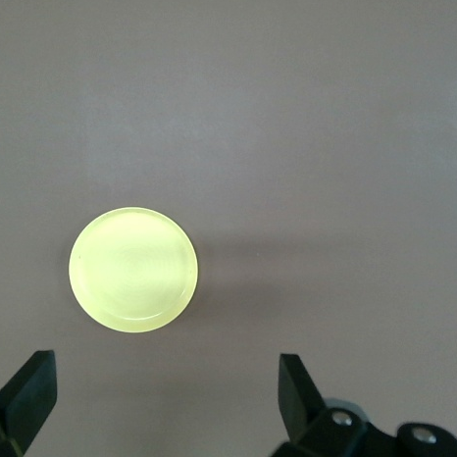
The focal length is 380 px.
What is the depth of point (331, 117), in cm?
54.8
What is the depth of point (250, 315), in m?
0.578
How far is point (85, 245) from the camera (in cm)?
55.2
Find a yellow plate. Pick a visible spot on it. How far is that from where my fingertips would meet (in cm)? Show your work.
Where the fingertips would meet: at (170, 361), depth ≈ 16.4 cm
Yellow plate: at (132, 263), depth ≈ 56.2 cm
Ahead = object depth - fingertip depth = 56.2 - 16.4 = 39.8 cm
Right of the fingertips ≈ -8.2 cm
Down from the fingertips ≈ 0.0 cm
Straight-line distance = √(ahead² + right² + down²) = √(39.8² + (-8.2)² + 0.0²) = 40.6 cm
